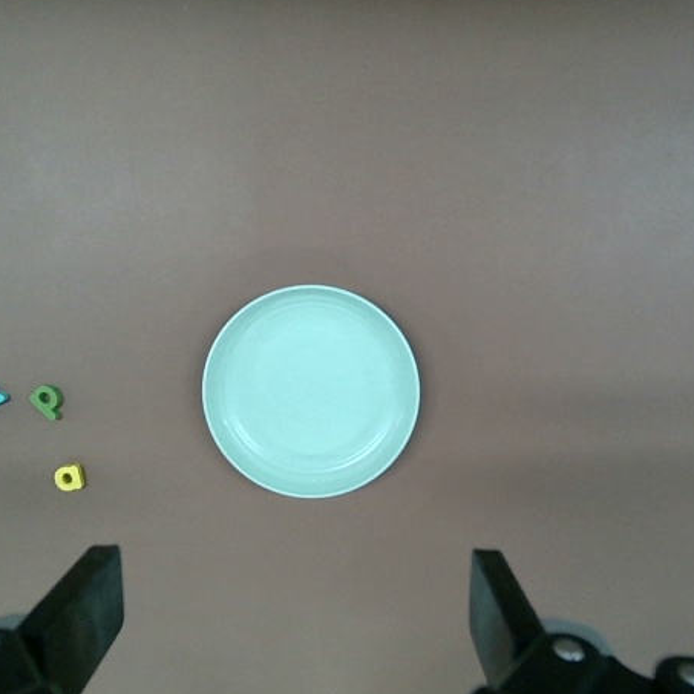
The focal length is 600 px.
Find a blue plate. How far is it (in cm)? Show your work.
Pixel: (311, 374)
Opposite edges: (202, 391), (419, 391)
Apparent size = 419 - 202 = 217 px
Real size: about 19.9 cm
Depth = focal length * real size / apparent size = 600 * 19.9 / 217 = 55.0 cm
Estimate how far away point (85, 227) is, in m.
0.55
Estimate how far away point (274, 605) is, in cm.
59.7
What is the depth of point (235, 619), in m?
0.60
